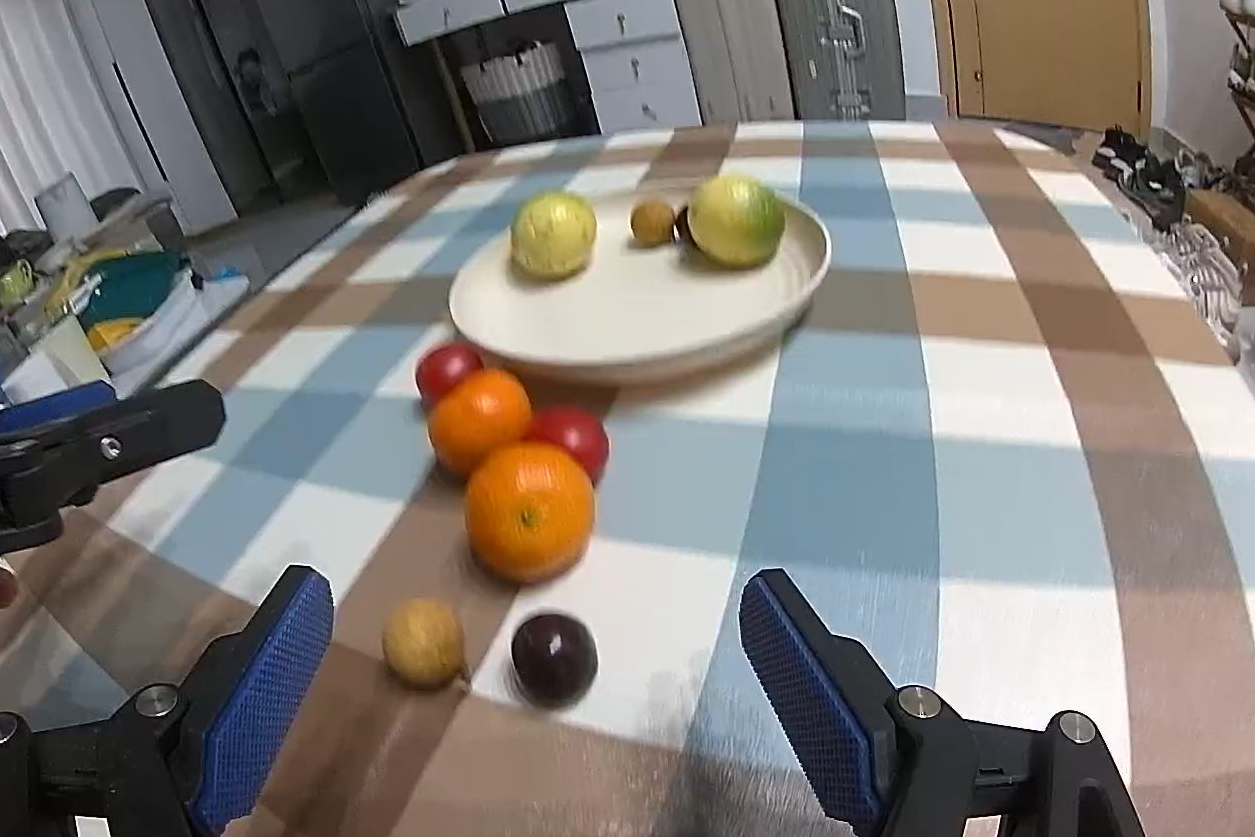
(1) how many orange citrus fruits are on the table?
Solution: Two
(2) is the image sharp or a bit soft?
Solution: It's a bit soft, with some blur on the fruit and the background.
(3) Judging by the image, how wide do you think the dark purple fruit located at (554, 660) is?
Solution: 2 centimetres
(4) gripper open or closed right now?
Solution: The gripper is open, with its two blue-padded fingers spread wide apart.
